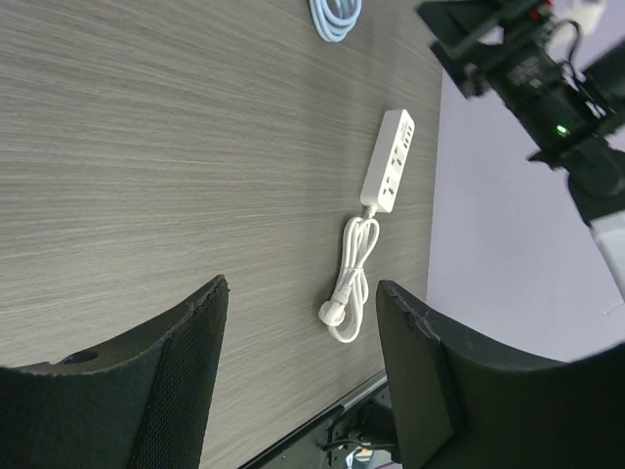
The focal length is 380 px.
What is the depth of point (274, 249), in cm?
43.8
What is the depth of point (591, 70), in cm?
35.4
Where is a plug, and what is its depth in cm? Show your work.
Pixel: (395, 134)
Endpoints: (375, 207), (402, 109)
Size in the image = √((402 − 375)² + (207 − 109)²) = 102 px
Actual size ≈ 16.0 cm
Depth = focal length × actual size / size in the image = 380 × 16.0 / 102 = 59.6 cm
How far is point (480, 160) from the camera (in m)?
0.772
